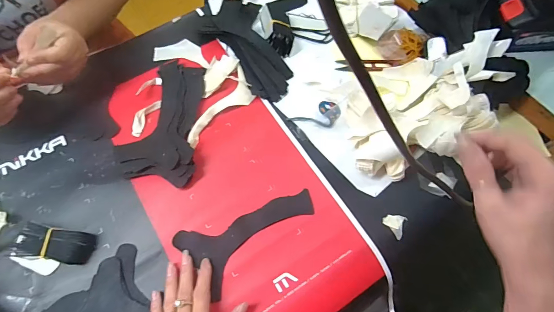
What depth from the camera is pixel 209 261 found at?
39.6 centimetres

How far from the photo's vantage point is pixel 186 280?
1.250 ft

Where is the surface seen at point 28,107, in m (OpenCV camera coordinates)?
(-0.382, -0.075, 0.490)

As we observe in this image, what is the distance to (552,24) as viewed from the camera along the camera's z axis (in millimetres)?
463

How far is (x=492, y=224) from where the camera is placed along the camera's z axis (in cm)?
26.5

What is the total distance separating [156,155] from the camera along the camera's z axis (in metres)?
0.447

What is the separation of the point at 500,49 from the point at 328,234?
0.347 metres

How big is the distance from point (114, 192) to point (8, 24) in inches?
12.34

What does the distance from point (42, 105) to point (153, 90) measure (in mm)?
170

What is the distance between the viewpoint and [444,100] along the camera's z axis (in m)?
0.435

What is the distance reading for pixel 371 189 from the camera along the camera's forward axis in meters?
0.443

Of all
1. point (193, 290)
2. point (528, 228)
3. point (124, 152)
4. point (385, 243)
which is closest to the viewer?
point (528, 228)

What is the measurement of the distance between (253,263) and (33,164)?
34.9 cm

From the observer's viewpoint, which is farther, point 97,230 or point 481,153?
point 97,230

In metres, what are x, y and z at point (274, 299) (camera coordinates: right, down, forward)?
(-0.003, 0.174, 0.387)

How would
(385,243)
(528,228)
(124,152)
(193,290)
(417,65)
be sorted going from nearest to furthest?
1. (528,228)
2. (193,290)
3. (385,243)
4. (124,152)
5. (417,65)

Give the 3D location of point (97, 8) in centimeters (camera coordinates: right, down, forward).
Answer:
(-29.1, -23.9, 51.7)

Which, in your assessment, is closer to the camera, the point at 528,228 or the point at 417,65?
the point at 528,228

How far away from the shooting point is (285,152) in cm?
46.7

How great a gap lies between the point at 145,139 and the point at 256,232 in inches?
8.32

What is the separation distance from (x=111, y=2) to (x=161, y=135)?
0.268 metres

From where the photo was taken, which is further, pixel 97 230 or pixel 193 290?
pixel 97 230

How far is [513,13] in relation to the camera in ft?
1.551
